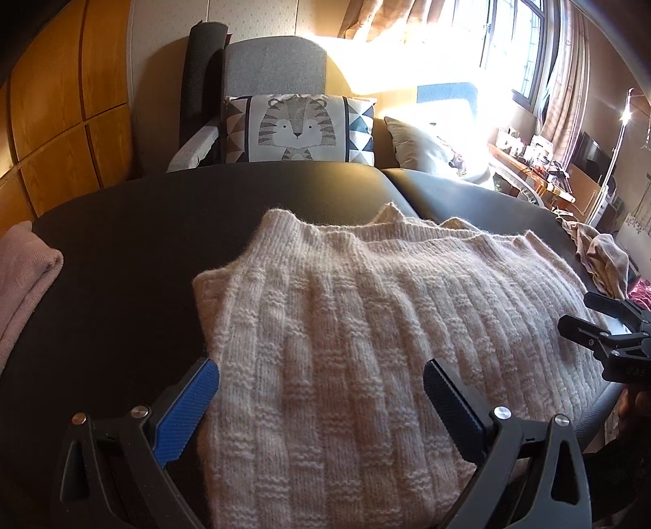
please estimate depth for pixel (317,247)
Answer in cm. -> 20.9 cm
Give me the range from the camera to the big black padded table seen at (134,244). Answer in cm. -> 23.8 cm
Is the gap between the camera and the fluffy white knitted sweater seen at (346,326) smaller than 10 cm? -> No
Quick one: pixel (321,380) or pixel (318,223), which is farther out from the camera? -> Pixel (318,223)
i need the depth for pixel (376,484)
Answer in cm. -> 9.2 cm
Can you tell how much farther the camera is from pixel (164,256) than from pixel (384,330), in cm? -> 8.5 cm
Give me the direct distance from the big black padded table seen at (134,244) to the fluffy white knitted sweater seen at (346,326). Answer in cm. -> 26.6 cm
